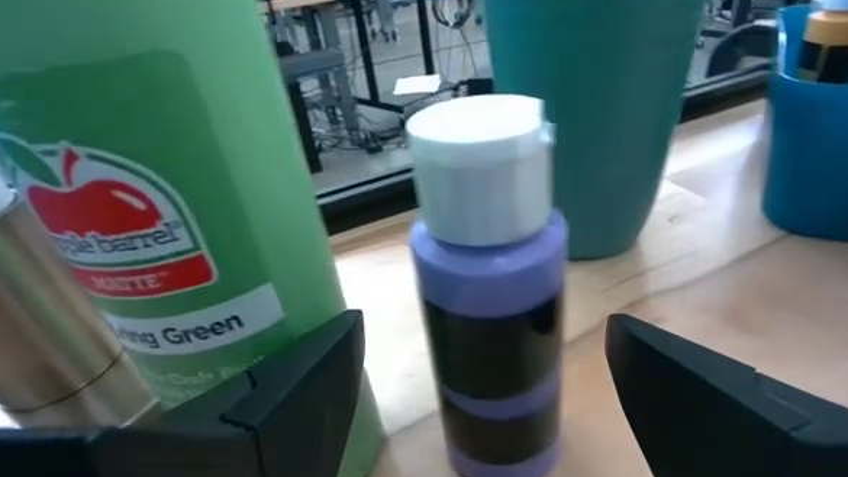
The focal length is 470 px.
Which direction, left or right, do you sweep the green bottle near <151, 231> to get it closer to the gripper, as the camera sees it? Return JSON. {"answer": "right"}
In the camera image, the green bottle near <151, 231> is present on which side of the purple bottle near <486, 295>: right or left? Return JSON. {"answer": "left"}
